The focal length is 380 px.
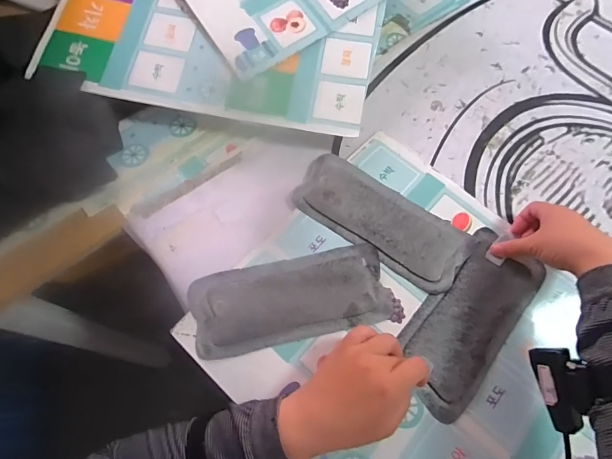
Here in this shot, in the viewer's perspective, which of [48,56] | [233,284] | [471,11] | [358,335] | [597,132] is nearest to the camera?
[358,335]

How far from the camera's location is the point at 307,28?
554mm

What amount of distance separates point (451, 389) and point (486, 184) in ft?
0.92

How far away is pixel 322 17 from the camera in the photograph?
0.56 meters

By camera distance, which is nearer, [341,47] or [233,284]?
[233,284]

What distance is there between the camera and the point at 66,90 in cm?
51.6

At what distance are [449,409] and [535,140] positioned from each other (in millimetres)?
410

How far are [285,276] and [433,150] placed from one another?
0.937 feet

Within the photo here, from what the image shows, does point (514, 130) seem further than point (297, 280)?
Yes

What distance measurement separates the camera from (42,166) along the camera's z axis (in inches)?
20.12

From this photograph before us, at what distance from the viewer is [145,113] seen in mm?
549

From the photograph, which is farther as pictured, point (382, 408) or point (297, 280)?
point (297, 280)

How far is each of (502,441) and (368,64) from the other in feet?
1.64

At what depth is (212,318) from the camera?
1.442ft

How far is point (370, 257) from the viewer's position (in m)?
0.47

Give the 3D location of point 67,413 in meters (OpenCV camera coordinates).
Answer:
(-0.673, 0.520, 1.070)

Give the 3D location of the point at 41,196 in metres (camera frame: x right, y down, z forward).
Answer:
(-0.352, -0.045, 0.505)

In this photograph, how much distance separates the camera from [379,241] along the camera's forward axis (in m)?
0.48

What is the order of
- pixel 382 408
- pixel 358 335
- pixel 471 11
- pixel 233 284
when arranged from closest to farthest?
pixel 382 408 < pixel 358 335 < pixel 233 284 < pixel 471 11

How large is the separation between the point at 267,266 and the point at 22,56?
17.33 inches

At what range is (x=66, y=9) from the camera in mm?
541

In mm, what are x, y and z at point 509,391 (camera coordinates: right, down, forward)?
(226, 180, 421)

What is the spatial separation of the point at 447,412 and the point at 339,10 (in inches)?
21.77
